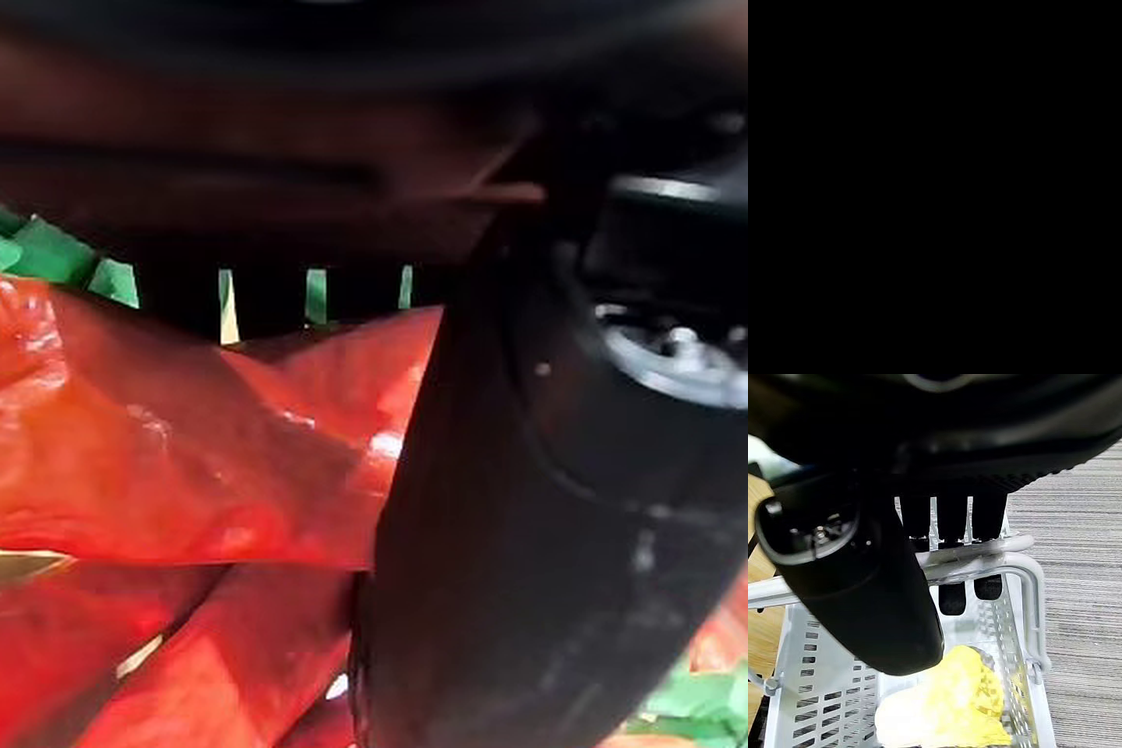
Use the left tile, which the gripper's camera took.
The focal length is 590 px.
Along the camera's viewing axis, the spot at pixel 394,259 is 3.2 inches out.
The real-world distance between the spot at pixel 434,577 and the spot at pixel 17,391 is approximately 2.2 inches.
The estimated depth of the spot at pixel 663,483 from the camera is 2.3 inches.
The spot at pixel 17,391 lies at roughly 2.6 inches from the camera.
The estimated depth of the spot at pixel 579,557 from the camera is 2.5 inches.
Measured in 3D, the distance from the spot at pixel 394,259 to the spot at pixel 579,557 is 1.7 inches.
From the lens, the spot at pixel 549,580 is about 2.5 inches away.
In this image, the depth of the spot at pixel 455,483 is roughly 2.6 inches.
